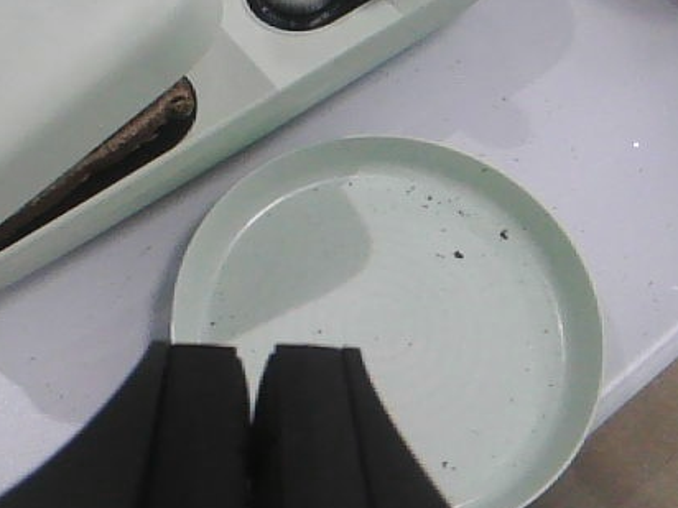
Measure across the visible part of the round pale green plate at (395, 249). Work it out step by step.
Real span ≈ 18.3 cm
Opposite edges: (232, 190), (592, 418)
Apparent span = √((592 - 232)² + (418 - 190)²) = 426 px
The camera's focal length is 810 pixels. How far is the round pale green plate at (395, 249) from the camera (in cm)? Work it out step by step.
Distance from the camera = focal length · real span / apparent span = 810 · 18.3 / 426 = 34.8 cm
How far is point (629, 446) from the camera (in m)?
1.04
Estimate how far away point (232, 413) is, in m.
0.10
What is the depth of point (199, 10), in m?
0.30
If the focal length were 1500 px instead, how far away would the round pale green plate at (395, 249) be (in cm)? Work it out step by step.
Distance from the camera = focal length · real span / apparent span = 1500 · 18.3 / 426 = 64.4 cm
